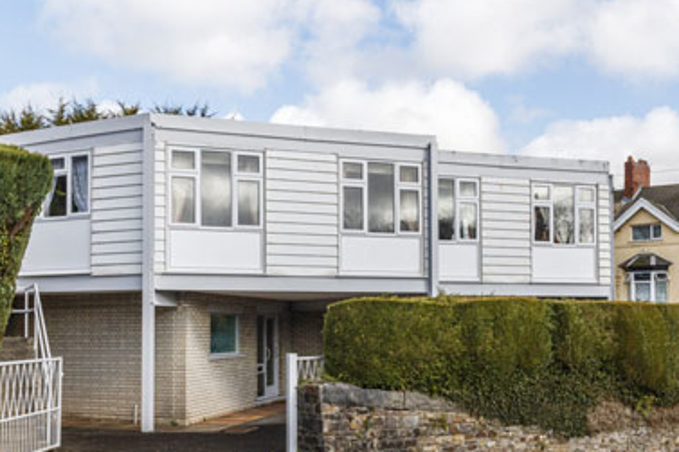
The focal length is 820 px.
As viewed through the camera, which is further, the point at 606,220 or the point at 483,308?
the point at 606,220

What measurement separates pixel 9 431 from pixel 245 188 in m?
7.00

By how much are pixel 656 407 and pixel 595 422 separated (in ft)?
5.10

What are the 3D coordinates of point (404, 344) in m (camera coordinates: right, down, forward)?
(1.01, 1.85, 12.73)

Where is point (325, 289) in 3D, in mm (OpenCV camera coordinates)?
(-308, 1361, 17745)

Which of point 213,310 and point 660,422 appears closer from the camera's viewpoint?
point 660,422

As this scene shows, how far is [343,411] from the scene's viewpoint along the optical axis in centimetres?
1244

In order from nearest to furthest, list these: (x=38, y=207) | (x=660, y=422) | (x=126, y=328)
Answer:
(x=38, y=207), (x=660, y=422), (x=126, y=328)

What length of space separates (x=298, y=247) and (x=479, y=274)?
5.17m

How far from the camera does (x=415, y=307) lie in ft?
42.2

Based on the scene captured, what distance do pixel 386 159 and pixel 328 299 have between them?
4.68 m

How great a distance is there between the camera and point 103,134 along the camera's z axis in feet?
56.1

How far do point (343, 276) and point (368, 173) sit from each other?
2380 mm

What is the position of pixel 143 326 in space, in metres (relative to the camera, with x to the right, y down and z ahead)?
(-3.87, 1.99, 16.30)

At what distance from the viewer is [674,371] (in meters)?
14.7

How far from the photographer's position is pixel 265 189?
17.5 metres

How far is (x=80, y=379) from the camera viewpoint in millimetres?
18006

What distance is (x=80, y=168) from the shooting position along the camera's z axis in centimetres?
1742

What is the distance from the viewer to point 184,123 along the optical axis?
16.8 m

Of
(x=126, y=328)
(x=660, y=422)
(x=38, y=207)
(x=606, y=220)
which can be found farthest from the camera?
(x=606, y=220)

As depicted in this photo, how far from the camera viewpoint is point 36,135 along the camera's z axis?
17.9m

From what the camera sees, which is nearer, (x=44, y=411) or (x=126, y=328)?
(x=44, y=411)

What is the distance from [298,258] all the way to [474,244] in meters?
5.06
